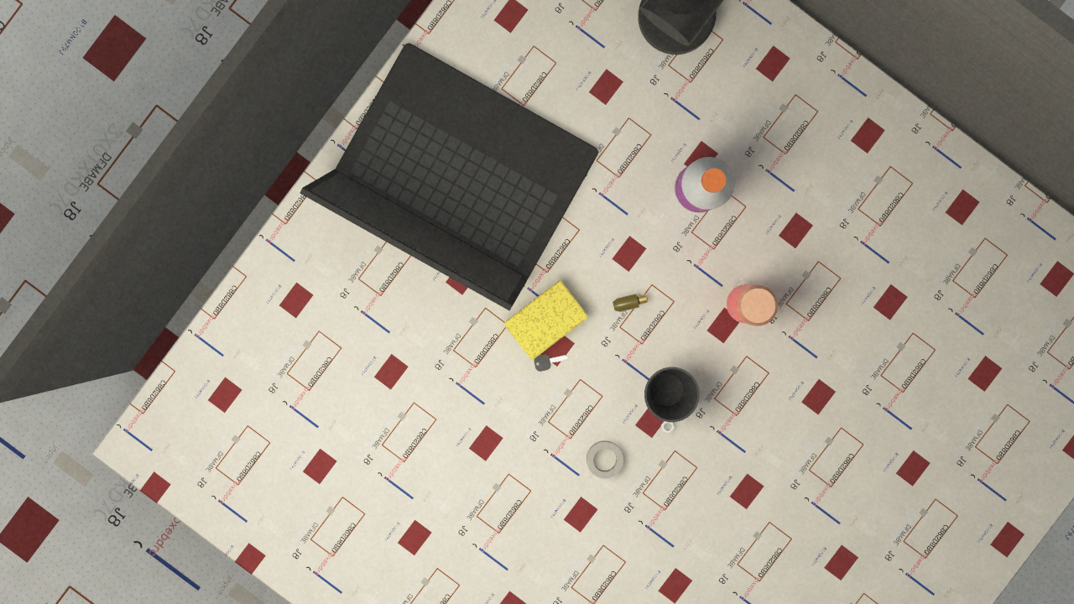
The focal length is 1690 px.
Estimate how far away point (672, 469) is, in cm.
232.9
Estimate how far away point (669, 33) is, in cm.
219.4
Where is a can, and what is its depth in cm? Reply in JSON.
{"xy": [752, 304], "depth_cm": 219.1}
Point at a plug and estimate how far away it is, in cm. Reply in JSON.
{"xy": [629, 302], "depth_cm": 230.6}
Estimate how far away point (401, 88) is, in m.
2.308
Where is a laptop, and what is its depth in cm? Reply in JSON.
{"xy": [456, 176], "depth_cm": 231.0}
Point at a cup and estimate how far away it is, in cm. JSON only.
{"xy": [671, 394], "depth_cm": 232.3}
